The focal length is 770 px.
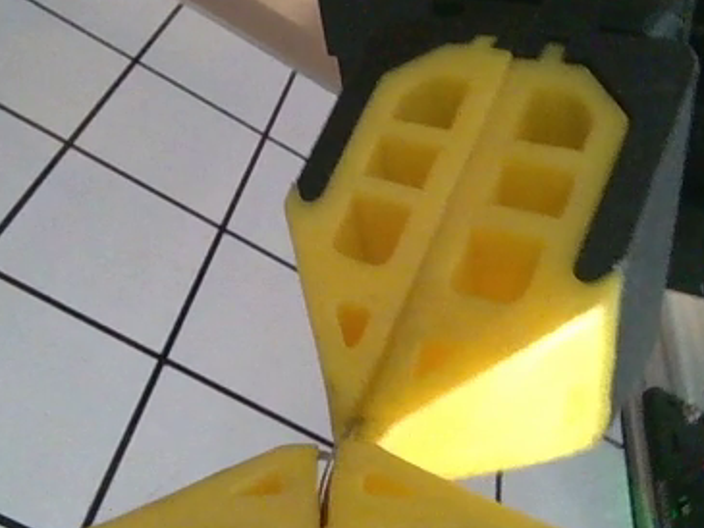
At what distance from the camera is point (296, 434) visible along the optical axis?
391 millimetres

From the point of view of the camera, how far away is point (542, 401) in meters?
0.106

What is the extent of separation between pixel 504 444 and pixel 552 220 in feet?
0.105

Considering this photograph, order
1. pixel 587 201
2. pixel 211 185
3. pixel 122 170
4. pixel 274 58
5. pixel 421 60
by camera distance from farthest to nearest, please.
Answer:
pixel 274 58, pixel 211 185, pixel 122 170, pixel 421 60, pixel 587 201

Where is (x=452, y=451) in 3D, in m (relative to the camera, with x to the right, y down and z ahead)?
(0.014, 0.026, 0.107)

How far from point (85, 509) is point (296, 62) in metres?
0.400

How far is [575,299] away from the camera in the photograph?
0.099 metres

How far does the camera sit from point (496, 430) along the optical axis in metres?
0.107

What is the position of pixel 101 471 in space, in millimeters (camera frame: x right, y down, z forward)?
(-107, 88, 326)

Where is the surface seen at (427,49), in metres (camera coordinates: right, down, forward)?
(0.012, -0.036, 0.125)

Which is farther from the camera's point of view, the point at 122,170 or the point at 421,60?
the point at 122,170

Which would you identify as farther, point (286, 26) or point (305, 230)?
point (286, 26)

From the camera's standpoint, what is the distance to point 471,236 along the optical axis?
10.7 centimetres

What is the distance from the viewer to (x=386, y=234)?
0.380 ft

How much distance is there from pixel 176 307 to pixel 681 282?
0.937 feet

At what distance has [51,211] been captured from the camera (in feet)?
1.278

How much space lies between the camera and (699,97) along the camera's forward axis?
5.38 inches

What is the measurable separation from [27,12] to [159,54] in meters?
0.088

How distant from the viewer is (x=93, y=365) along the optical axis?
0.352 metres

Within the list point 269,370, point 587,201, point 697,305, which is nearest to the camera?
point 587,201

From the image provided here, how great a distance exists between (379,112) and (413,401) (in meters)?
0.047

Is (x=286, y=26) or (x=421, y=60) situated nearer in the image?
(x=421, y=60)
